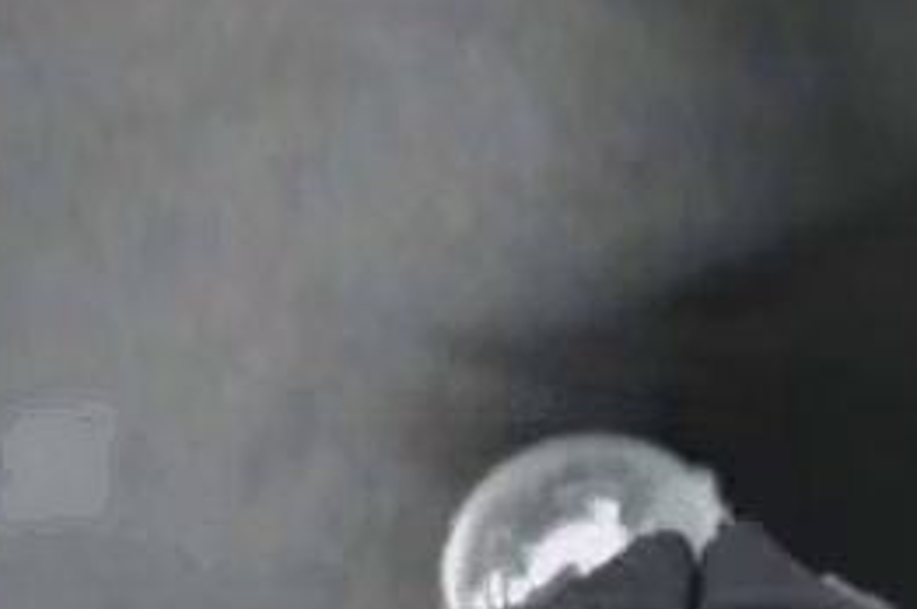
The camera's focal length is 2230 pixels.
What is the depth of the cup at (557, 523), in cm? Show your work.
Real size ≈ 4.7 cm
Edges: (438, 575), (691, 465)
Size in pixels = √((691 − 438)² + (575 − 465)²) = 276 px
Distance from the camera = focal length × real size / size in pixels = 2230 × 4.7 / 276 = 38.0 cm
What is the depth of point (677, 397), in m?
0.392
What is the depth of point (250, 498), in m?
0.388
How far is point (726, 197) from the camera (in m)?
0.413
